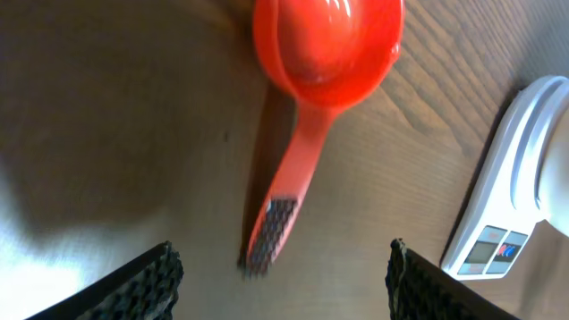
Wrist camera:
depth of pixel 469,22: 20.8 centimeters
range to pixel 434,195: 23.7 centimeters
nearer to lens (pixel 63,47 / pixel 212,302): pixel 63,47
